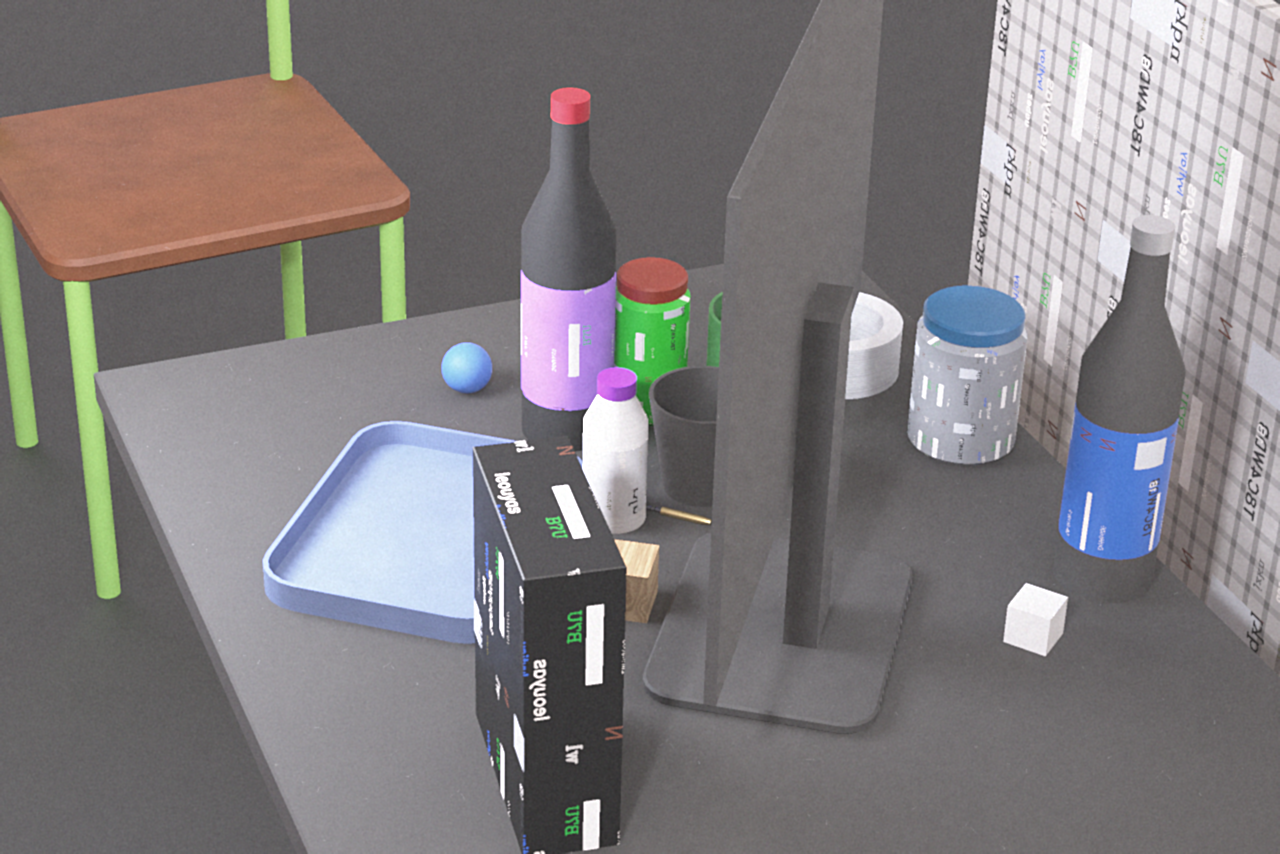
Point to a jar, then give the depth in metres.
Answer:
[967, 375], 2.009 metres

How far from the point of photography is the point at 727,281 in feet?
4.568

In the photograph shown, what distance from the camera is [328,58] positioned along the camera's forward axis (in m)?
4.448

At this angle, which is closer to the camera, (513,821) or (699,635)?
(513,821)

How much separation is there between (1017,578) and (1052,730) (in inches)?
7.36

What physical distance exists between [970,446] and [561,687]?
592 mm

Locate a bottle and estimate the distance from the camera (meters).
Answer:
(1123,433), 1.820 meters

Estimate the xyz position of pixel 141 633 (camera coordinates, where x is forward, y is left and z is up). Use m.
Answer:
(2.971, 0.591, -0.245)

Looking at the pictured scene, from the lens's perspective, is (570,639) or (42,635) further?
(42,635)

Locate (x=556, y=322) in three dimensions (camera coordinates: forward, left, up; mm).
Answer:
(2000, 67, 83)

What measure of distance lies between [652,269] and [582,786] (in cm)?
57.6

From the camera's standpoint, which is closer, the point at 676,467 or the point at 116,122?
the point at 676,467

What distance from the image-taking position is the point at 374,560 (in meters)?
1.916

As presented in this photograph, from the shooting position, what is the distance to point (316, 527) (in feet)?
6.408

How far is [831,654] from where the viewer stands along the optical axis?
1.816 m

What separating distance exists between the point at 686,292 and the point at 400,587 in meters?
0.364

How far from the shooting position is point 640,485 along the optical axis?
1.950 m

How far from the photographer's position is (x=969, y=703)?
1.787 m

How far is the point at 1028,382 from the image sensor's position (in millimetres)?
2420
